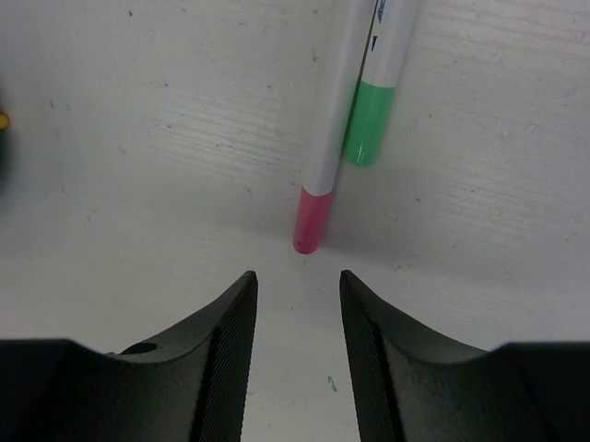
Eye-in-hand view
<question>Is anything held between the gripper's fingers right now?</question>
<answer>No, the gripper's fingers are open with nothing between them.</answer>
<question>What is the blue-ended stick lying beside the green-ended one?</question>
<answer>The stick beside the green-ended one has a pink end, not a blue one, and it looks like a pen or marker.</answer>
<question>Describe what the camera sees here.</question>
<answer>Two slim, pale marker-like sticks lie side by side on a light grey surface, one with a pink end and the other with a green end. Two black gripper fingers reach in from the bottom of the view. Part of a dark object with a small yellow-orange spot shows at the left edge.</answer>
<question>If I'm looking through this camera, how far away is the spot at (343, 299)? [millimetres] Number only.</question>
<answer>136</answer>
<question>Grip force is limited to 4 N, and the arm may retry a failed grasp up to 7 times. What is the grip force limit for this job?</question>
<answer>4 N</answer>
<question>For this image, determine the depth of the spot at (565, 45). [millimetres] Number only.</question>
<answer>117</answer>
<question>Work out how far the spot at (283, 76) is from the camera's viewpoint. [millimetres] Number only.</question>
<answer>139</answer>
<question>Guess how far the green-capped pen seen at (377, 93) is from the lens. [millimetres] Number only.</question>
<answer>128</answer>
